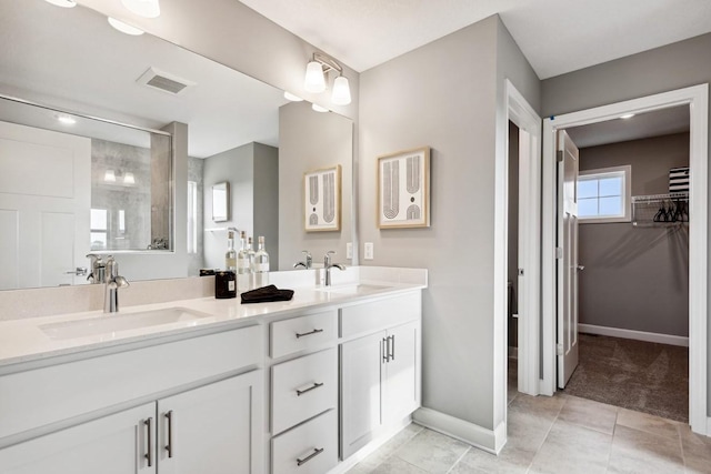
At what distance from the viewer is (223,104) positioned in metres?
1.83

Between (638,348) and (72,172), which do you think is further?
(638,348)

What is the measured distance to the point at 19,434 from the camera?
2.83 feet

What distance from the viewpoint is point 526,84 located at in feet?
8.04

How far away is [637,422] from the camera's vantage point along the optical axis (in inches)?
89.4

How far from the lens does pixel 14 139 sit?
1238mm

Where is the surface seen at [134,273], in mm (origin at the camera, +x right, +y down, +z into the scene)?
(-941, 156, 1499)

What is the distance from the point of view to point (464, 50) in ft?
6.84

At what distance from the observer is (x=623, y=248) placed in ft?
14.3

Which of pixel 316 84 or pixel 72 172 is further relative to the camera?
pixel 316 84

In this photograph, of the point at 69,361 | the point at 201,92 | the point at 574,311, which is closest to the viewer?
the point at 69,361

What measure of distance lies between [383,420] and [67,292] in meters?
1.59

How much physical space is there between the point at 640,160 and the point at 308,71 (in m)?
4.34

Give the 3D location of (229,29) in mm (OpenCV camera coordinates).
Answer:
(-643, -1059, 1792)

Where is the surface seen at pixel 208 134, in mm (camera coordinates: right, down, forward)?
(-735, -510, 1754)

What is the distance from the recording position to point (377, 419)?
1870mm

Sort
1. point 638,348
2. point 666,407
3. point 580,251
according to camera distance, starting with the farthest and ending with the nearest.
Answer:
point 580,251 > point 638,348 > point 666,407

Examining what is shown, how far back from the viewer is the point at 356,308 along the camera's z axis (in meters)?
1.77

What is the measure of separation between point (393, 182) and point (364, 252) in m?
0.56

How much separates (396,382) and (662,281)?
3960 millimetres

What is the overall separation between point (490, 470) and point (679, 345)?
3671 millimetres

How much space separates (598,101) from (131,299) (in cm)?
316
